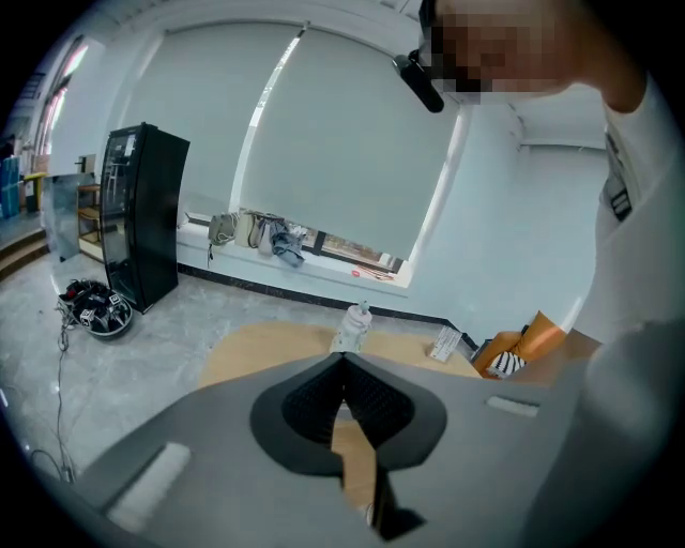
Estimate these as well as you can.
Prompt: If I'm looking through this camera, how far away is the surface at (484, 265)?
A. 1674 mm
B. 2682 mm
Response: A.

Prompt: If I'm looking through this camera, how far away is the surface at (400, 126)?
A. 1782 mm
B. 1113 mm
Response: B.

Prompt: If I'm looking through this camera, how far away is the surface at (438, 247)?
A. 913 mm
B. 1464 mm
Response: B.

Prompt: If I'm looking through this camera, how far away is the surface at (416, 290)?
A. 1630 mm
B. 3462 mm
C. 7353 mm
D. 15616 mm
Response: A.

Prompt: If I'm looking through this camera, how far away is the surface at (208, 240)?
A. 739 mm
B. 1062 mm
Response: B.

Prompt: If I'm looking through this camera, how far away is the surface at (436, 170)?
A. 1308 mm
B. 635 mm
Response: A.

